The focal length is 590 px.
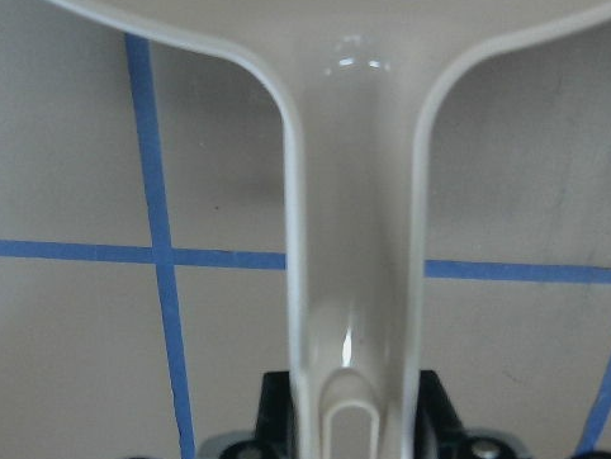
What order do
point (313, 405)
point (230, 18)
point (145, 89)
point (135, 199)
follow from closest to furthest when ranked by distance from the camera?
point (313, 405), point (230, 18), point (145, 89), point (135, 199)

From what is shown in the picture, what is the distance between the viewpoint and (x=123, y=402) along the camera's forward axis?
1.132 feet

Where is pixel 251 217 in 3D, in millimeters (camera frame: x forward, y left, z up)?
(284, 26, 6)

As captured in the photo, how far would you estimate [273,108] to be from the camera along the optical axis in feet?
0.849

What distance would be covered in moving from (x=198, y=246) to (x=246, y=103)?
77 millimetres

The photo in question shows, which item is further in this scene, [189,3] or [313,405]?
[189,3]

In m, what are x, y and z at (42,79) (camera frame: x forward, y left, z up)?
(0.259, 0.114, 0.065)

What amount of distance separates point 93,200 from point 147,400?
12.7cm

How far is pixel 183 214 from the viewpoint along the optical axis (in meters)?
0.286

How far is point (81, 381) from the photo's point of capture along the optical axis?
0.339 metres

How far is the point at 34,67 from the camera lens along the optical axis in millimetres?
258

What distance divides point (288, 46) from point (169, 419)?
0.259 m

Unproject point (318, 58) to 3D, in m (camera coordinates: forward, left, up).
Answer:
(0.162, -0.004, 0.046)

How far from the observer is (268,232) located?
0.941ft

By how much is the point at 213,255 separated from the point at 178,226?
0.023 meters

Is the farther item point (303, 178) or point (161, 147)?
point (161, 147)

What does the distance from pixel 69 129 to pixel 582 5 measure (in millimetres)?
212

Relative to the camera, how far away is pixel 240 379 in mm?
331

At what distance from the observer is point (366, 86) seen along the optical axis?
0.529 feet

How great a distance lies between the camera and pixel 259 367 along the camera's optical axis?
326mm

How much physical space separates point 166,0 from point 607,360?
0.278 metres

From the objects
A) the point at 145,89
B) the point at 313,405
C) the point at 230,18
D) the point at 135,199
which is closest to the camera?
the point at 313,405

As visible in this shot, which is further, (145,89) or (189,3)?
(145,89)
